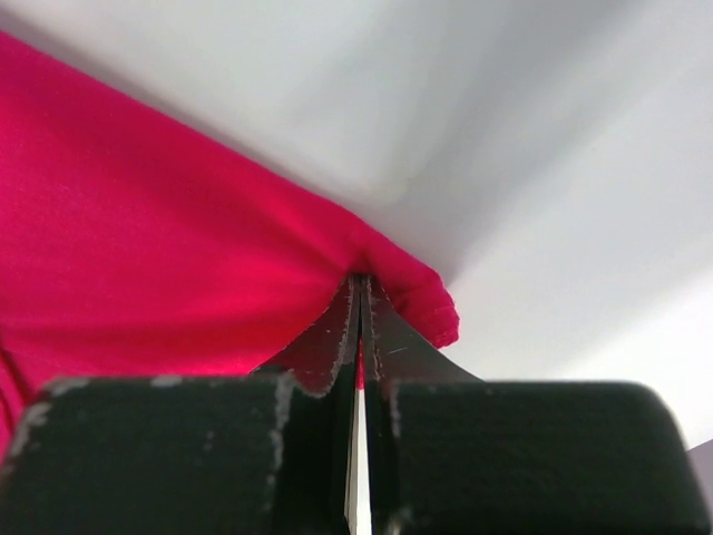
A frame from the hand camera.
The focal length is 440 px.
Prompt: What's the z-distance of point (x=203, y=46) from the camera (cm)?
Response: approximately 10.4 centimeters

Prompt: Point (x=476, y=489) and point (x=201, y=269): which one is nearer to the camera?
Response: point (x=476, y=489)

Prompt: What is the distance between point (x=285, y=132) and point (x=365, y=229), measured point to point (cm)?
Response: approximately 3.7 centimeters

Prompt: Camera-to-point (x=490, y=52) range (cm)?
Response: approximately 10.8 centimeters

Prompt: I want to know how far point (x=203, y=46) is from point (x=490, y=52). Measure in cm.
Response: approximately 7.1 centimeters

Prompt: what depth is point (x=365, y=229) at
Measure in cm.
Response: approximately 13.5 centimeters

